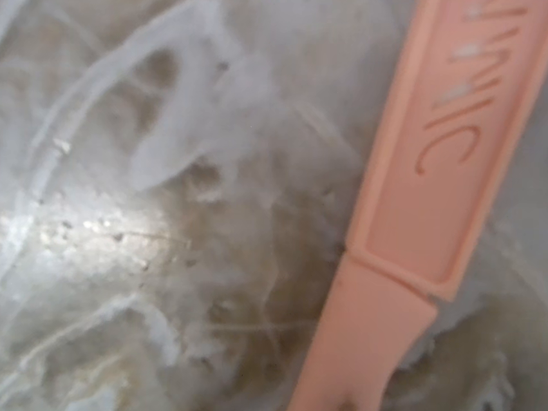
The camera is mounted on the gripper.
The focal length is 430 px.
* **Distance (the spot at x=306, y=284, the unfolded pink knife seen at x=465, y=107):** 38 mm
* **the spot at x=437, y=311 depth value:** 72 mm
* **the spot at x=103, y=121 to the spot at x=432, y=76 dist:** 50 mm
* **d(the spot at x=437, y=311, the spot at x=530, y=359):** 27 mm
